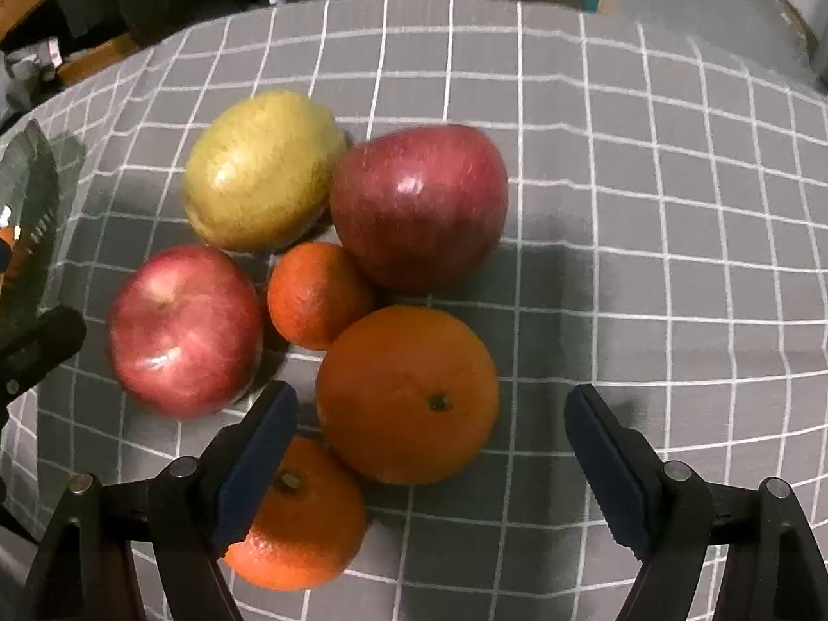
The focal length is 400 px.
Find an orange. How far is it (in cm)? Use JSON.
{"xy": [405, 386], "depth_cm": 11.8}
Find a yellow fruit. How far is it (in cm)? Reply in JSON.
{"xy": [259, 170], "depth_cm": 13.3}
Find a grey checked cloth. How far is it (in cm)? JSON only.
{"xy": [690, 256], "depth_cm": 17.5}
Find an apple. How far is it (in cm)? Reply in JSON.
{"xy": [184, 320], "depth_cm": 12.0}
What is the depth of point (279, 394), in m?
0.101
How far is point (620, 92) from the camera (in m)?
0.190
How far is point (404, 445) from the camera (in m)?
0.115
